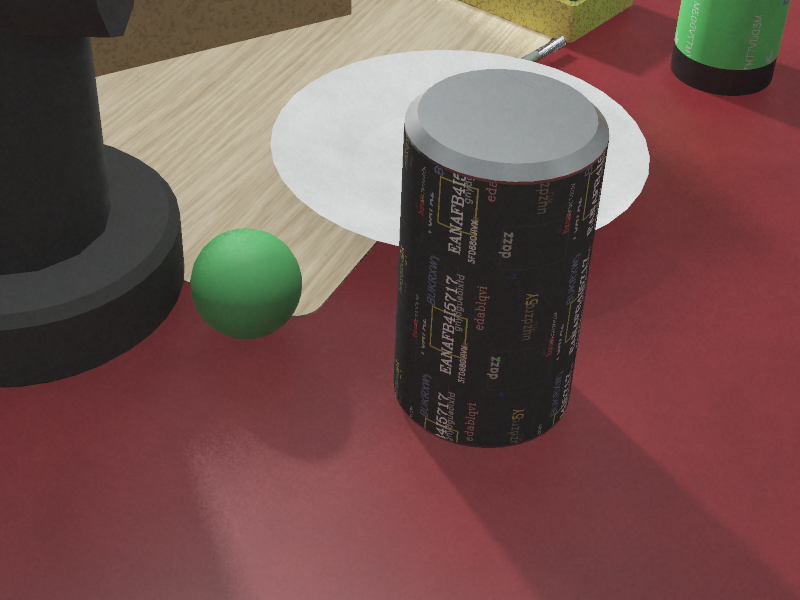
What distance is the ball @ (246, 283) from the camera at? In mm, please. The camera is 498 mm from the ball @ (246, 283).
Which has the larger depth value, point (394, 83) or the can @ (494, 253)? The more distant is point (394, 83).
What is the direct line distance between the ball @ (246, 283) and the can @ (494, 253)? In mm, please. Somewhere around 113 mm.
From this vantage point, how far off is point (394, 193)? In mm, please. The camera is 601 mm from point (394, 193).
depth from camera for point (312, 50)
In mm, please. It's about 709 mm away.
